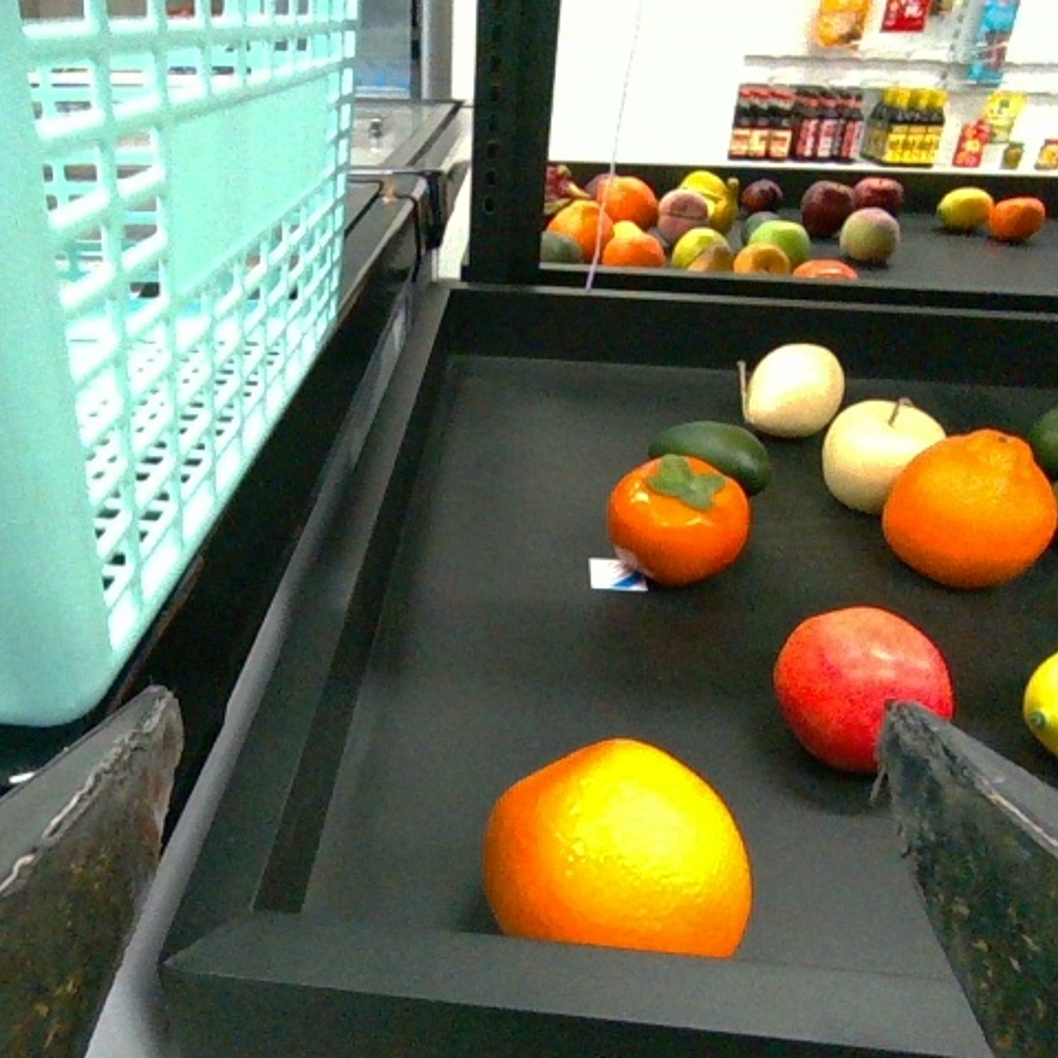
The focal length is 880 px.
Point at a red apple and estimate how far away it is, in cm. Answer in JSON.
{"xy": [854, 660], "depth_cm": 40.3}
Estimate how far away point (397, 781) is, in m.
0.44
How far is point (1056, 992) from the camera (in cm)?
7.4
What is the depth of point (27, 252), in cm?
15.7
